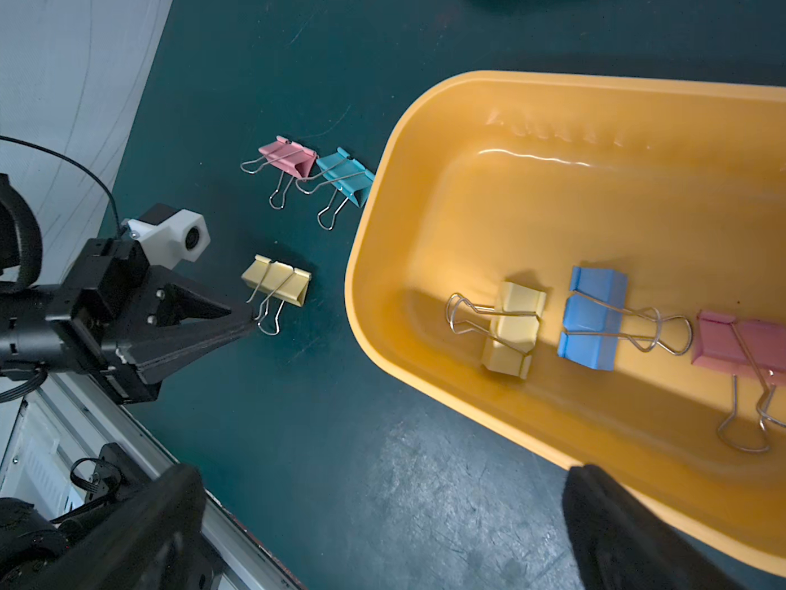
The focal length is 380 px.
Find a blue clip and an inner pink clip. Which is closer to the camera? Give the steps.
Blue clip: at (347, 175), depth ≈ 32.7 cm
Inner pink clip: at (772, 342), depth ≈ 18.1 cm
Comparison: 18.1 < 32.7
Closer: inner pink clip
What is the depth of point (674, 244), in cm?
21.5
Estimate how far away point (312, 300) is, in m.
0.324
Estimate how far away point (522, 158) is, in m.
0.261
